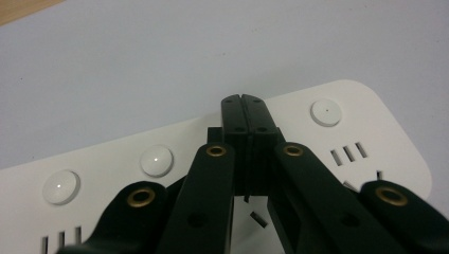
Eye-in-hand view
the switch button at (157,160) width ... 1.5 cm
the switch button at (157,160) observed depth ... 10.2 cm
